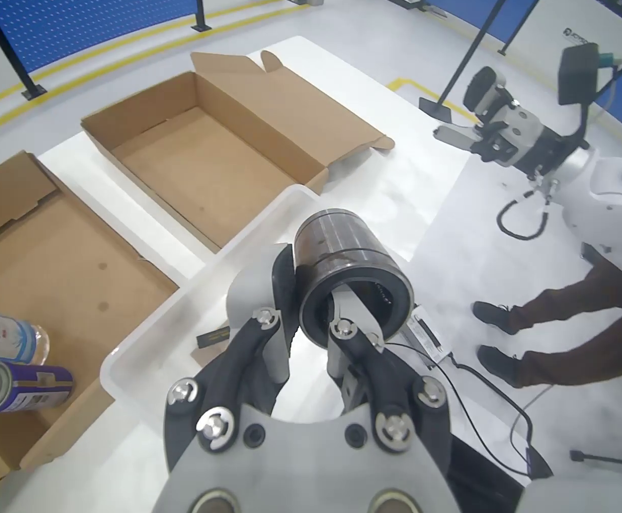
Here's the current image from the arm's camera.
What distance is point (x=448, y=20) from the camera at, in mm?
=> 3349 mm
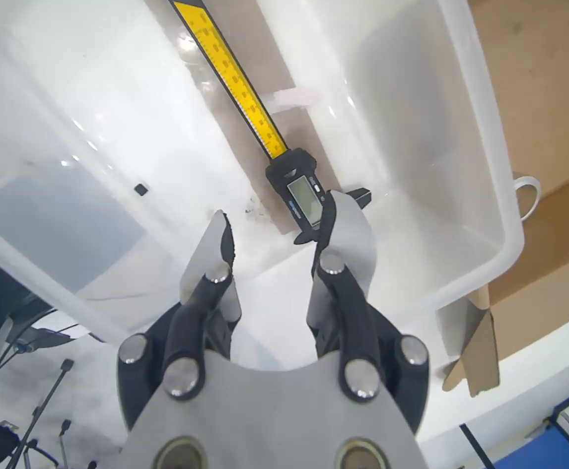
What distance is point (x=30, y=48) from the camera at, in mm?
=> 118 mm
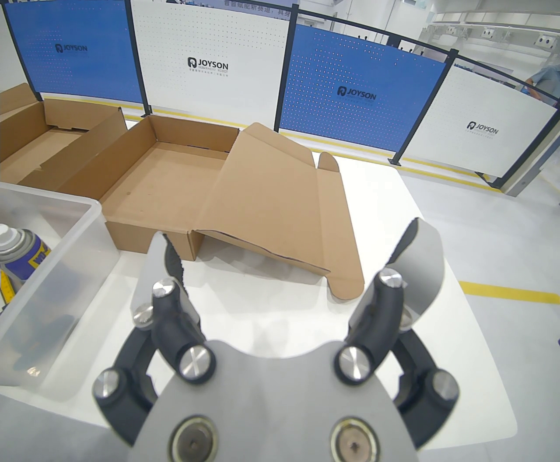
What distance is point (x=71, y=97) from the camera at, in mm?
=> 2240 mm
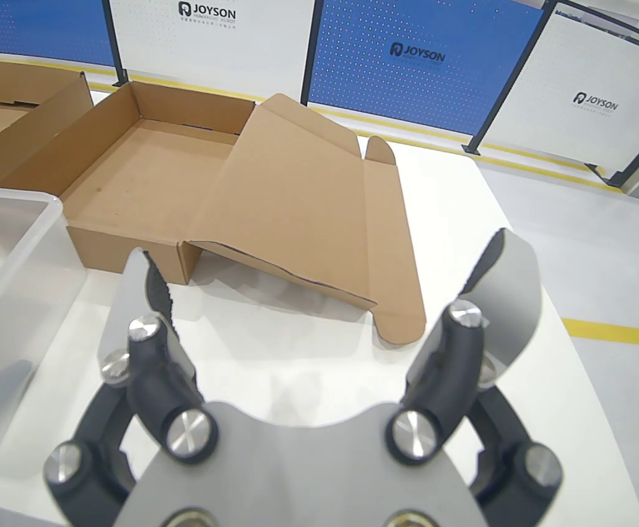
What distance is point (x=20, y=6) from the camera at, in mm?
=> 1700 mm
